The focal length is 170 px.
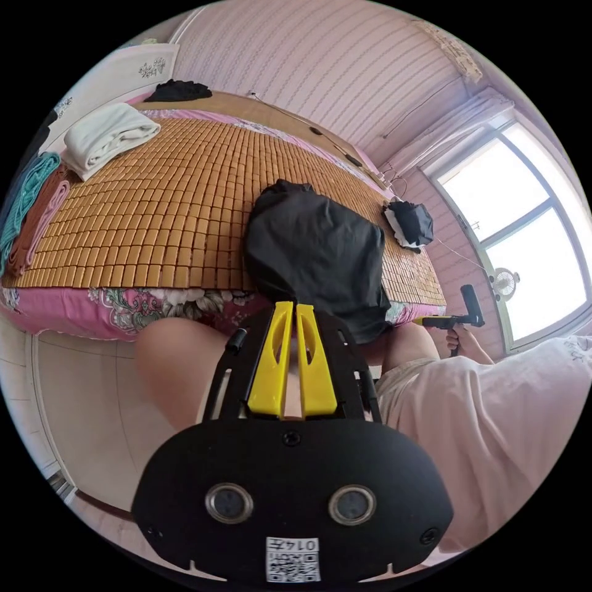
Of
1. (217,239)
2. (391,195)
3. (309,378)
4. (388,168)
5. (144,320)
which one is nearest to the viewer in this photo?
(309,378)

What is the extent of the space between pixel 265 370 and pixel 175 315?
0.259 meters

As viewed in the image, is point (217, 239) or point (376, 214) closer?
point (217, 239)

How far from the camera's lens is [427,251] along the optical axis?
1445 mm

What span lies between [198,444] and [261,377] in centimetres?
3.8

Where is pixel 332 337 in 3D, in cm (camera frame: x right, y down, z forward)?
(1.9, 1.9, 9.2)

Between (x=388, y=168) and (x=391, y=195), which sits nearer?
(x=391, y=195)

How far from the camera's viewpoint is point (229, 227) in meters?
0.337

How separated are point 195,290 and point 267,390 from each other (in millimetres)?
261

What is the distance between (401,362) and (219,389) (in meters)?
0.535

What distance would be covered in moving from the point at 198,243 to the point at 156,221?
0.354 ft

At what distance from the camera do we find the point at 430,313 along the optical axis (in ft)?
2.474

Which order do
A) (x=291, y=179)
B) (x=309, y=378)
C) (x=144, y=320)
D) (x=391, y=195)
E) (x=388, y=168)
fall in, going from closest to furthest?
(x=309, y=378) → (x=144, y=320) → (x=291, y=179) → (x=391, y=195) → (x=388, y=168)

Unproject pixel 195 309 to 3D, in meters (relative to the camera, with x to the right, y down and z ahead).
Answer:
(-0.173, 0.012, 0.266)

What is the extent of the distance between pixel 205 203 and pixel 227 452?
0.428 meters

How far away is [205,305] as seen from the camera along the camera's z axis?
274mm

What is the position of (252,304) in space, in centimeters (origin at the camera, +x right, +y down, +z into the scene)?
(-8.3, 0.4, 31.6)

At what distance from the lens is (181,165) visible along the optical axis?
31.9 centimetres

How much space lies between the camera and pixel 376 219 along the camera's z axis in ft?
2.452

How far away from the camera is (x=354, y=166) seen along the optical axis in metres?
1.010

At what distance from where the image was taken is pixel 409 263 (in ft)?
2.512

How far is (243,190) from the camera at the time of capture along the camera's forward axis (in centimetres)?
39.4

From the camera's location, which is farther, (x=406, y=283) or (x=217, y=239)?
(x=406, y=283)
